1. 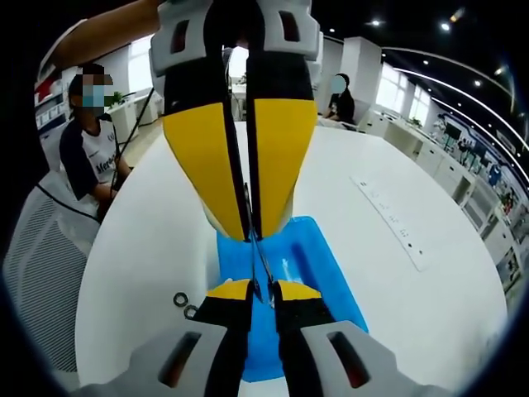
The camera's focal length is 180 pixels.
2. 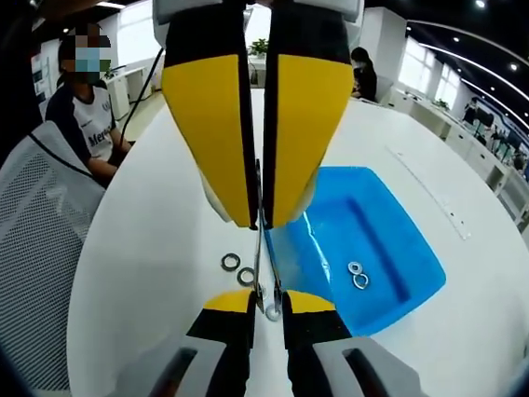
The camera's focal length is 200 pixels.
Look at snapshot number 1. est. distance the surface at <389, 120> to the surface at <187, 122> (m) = 3.14
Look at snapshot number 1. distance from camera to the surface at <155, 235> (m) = 0.23
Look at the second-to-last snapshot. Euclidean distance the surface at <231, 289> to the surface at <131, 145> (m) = 3.29
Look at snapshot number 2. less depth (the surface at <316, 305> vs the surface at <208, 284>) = surface at <316, 305>
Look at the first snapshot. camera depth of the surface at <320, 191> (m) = 0.36
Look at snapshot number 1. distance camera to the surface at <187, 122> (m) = 0.05
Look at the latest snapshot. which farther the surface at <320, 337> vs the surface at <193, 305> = surface at <193, 305>
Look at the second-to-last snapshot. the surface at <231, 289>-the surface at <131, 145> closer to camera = surface at <231, 289>
